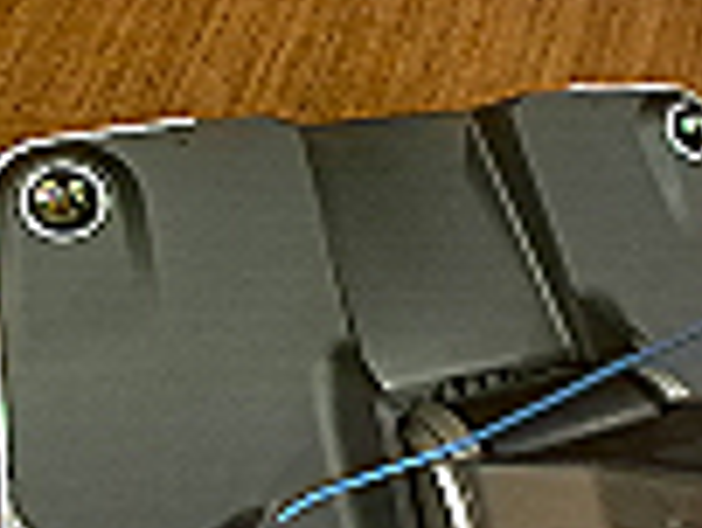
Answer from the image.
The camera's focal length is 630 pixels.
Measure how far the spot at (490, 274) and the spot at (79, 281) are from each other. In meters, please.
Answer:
about 0.313 meters
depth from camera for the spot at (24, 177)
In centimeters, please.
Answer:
about 42.6 centimeters
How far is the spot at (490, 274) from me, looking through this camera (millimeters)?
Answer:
about 525 millimeters
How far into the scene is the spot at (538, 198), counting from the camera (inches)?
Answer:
about 20.8 inches
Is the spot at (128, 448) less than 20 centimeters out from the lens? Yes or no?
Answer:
no
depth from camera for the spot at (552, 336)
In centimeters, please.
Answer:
about 51.8 centimeters
